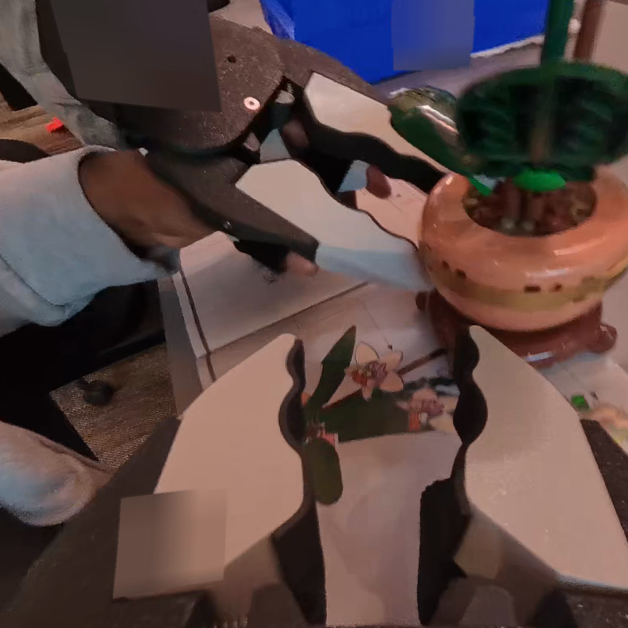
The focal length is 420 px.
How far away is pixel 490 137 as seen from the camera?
11.3 centimetres

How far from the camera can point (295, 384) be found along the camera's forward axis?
101mm

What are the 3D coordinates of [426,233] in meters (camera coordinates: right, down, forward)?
(0.043, -0.030, 0.160)

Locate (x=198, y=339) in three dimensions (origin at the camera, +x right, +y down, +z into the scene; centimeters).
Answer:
(-6.2, 1.6, 25.4)

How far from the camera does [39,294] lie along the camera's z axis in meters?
0.26

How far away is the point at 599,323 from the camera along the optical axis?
0.538 feet

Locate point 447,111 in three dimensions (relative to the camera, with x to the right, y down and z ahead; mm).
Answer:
(47, -68, 150)

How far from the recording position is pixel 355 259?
18.0 centimetres

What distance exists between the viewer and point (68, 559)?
0.219 ft

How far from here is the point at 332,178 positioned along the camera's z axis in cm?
23.1

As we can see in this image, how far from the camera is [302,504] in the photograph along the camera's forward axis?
0.07 m

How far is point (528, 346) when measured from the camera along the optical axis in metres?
0.16

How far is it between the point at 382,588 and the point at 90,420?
49.54 inches

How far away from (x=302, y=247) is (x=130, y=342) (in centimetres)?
21.7
